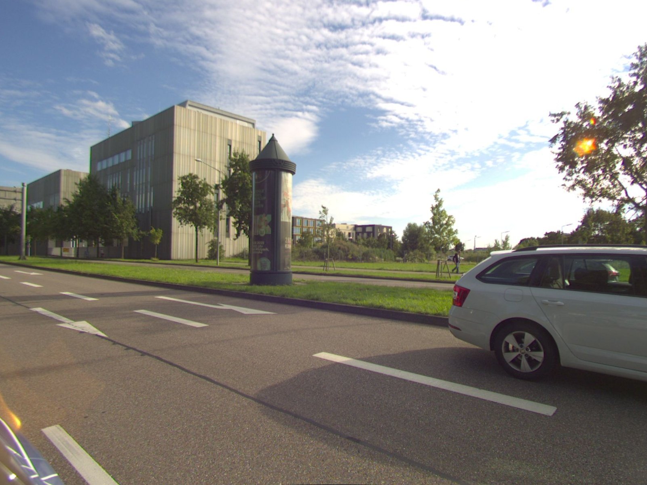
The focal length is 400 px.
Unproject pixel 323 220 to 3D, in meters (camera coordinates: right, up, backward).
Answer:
(-0.01, 1.60, -30.73)

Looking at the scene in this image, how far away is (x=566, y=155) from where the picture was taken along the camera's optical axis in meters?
18.3

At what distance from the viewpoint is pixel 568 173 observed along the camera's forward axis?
822 inches

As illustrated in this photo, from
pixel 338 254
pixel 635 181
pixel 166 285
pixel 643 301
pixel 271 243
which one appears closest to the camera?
pixel 643 301

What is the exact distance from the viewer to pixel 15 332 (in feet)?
24.2

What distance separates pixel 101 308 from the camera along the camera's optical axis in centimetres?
1004

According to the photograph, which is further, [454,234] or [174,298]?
[454,234]

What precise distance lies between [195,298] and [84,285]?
310 inches

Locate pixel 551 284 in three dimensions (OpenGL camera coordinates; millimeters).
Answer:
(2536, -451, -4416)

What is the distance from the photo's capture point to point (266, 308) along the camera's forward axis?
9.86 metres

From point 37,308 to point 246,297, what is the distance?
512 cm

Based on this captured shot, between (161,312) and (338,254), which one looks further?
(338,254)

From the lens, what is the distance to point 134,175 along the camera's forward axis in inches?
2889

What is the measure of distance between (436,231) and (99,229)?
57.3 metres

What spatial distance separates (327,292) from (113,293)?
294 inches

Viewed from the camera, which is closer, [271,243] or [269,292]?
[269,292]

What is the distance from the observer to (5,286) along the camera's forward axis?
55.0ft

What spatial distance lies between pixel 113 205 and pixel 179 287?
60946mm

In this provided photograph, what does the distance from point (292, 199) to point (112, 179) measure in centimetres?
7762

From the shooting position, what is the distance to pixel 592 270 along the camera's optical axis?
4.60 meters

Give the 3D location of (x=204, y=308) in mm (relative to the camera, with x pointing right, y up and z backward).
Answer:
(-2946, -1582, -10126)

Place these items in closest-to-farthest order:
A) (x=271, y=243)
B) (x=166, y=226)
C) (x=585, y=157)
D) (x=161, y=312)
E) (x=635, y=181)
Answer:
1. (x=161, y=312)
2. (x=271, y=243)
3. (x=635, y=181)
4. (x=585, y=157)
5. (x=166, y=226)

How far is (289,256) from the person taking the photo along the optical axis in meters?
14.6
